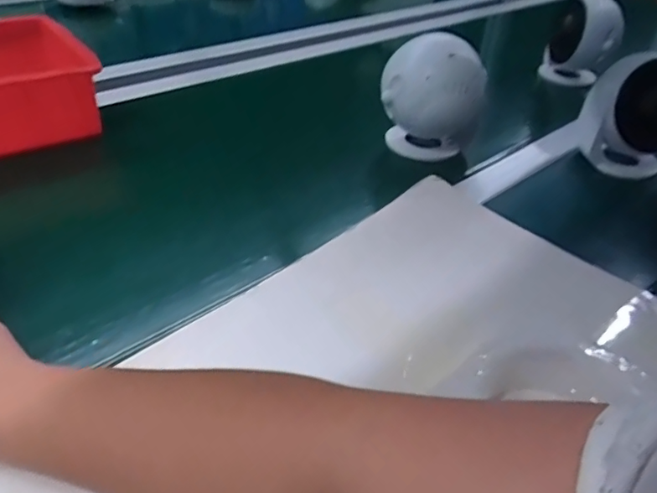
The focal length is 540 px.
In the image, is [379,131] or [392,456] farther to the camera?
[379,131]

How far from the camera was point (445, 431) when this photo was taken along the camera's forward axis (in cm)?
22.7

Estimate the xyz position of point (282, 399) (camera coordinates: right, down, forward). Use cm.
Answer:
(-2.1, 7.0, 24.6)

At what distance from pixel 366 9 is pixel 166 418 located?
1.601 meters

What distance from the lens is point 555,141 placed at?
0.819m

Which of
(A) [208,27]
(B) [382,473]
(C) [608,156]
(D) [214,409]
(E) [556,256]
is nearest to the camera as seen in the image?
(B) [382,473]

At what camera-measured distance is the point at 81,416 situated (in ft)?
0.840

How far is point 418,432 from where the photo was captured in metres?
0.227

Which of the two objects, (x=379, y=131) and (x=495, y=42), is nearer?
(x=379, y=131)

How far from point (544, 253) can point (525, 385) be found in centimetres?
18.0

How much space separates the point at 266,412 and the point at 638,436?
146 millimetres

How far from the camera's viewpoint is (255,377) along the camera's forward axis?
26.5 centimetres

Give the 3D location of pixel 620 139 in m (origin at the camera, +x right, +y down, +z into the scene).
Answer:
(0.331, -0.121, 0.608)

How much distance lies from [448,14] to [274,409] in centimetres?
105.9

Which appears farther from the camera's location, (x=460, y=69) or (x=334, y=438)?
(x=460, y=69)

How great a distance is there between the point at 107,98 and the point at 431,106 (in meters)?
0.656

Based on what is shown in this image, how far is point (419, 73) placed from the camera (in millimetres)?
559

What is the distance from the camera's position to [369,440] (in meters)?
0.227

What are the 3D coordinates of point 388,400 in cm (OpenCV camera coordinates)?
(2.7, 6.8, 23.8)

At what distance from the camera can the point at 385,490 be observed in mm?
220

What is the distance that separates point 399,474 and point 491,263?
36.9 cm

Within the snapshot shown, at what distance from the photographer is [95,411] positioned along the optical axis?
0.256 meters

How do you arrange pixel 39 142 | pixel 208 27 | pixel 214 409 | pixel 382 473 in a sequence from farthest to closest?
pixel 208 27, pixel 39 142, pixel 214 409, pixel 382 473
